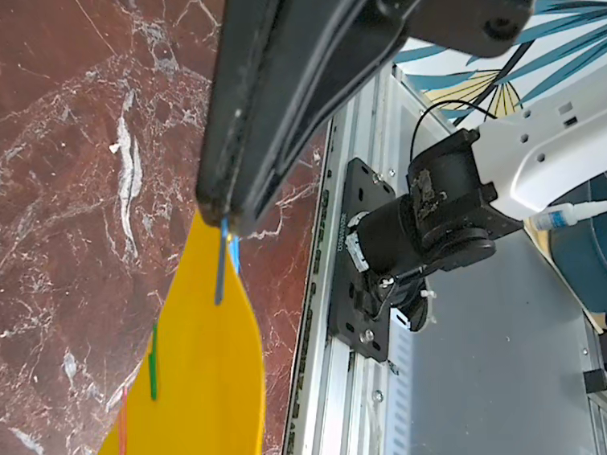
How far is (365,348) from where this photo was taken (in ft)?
1.59

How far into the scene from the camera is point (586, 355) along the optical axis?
0.86 m

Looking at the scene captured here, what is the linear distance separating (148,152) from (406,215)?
23.2 centimetres

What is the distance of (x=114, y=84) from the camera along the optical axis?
0.40 m

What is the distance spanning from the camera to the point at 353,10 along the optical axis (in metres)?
0.09

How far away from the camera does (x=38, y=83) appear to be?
34.6cm

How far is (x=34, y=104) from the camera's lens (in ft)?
1.11

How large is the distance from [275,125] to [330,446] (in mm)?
377

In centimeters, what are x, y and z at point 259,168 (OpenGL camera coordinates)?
(-0.8, 0.9, -9.2)

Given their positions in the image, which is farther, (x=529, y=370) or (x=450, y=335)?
(x=529, y=370)

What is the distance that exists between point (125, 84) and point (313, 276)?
0.22 meters

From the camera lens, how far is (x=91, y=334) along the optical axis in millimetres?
313

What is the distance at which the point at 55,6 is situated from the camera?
379 millimetres

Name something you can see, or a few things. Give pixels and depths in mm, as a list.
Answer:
- blue paperclip [222,265]: 105 mm

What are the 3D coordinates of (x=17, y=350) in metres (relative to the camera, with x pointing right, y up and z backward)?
(-0.158, -0.064, -0.277)

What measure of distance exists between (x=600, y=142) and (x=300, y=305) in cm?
23.8

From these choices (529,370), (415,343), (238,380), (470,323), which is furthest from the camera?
(529,370)

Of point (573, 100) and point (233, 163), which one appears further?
point (573, 100)
